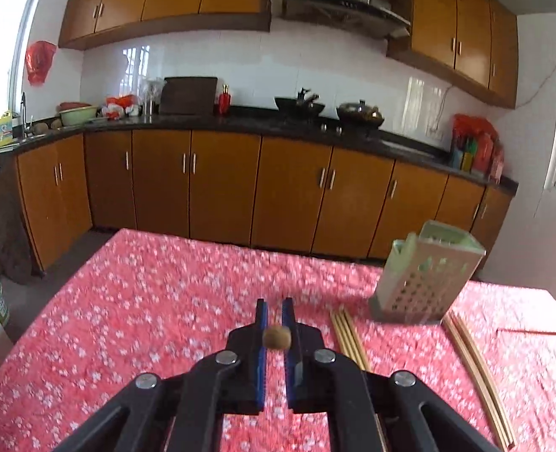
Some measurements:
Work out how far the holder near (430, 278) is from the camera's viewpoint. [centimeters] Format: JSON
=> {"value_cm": 30.2}
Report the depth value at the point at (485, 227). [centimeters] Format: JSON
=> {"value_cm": 152.5}
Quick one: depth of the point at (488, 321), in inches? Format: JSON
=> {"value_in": 13.9}
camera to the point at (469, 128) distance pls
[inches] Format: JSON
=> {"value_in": 62.8}
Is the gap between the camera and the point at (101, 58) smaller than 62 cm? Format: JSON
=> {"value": false}
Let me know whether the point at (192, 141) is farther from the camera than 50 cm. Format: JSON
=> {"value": true}
